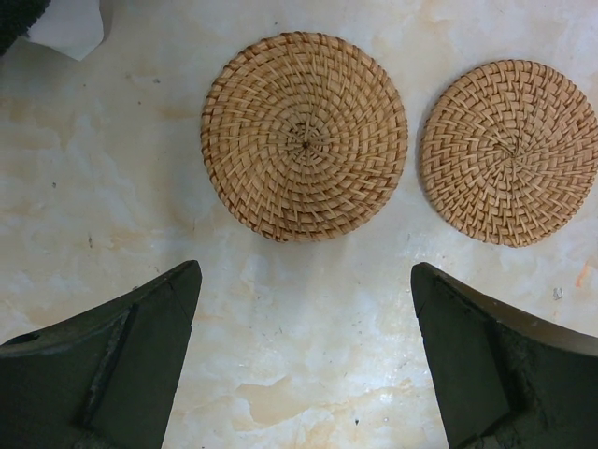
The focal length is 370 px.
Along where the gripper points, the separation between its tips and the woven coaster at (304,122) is 0.08 m.
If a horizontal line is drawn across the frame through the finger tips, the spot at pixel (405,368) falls below it.
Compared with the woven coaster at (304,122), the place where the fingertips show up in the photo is lower.
